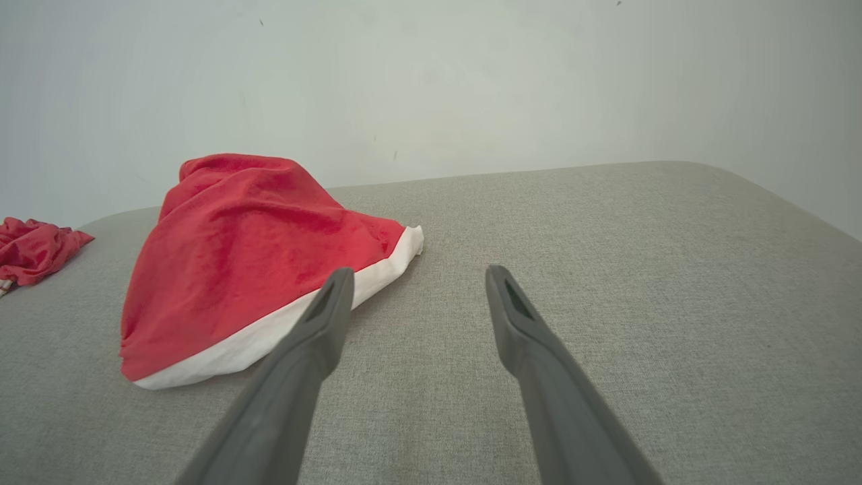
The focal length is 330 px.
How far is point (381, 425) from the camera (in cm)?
18.6
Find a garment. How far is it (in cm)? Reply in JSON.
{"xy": [252, 238], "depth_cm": 21.4}
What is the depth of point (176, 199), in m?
0.219
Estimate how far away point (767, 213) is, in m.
0.303
